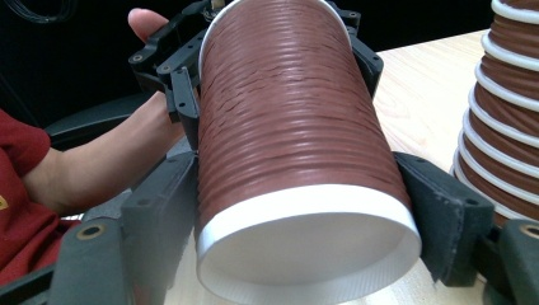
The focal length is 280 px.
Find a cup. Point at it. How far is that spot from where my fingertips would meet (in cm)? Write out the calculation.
Where the fingertips would meet: at (290, 168), depth ≈ 11.2 cm
Cup: at (286, 127), depth ≈ 8.3 cm
Ahead = object depth − fingertip depth = 8.3 − 11.2 = -2.9 cm
Right of the fingertips ≈ -0.4 cm
Down from the fingertips ≈ -1.4 cm
Straight-line distance = √(ahead² + right² + down²) = √((-2.9)² + (-0.4)² + (-1.4)²) = 3.2 cm
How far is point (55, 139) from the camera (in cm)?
39.7
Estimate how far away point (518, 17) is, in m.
0.102
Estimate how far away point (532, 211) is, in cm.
12.4
